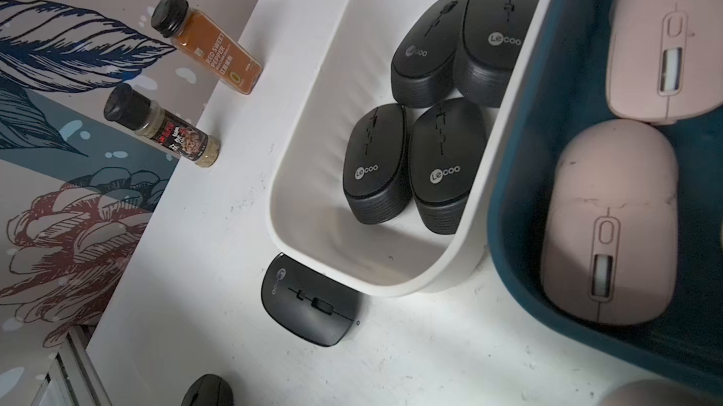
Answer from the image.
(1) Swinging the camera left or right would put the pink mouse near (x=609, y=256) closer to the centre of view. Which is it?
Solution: right
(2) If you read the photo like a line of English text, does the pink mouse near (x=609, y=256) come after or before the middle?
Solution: after
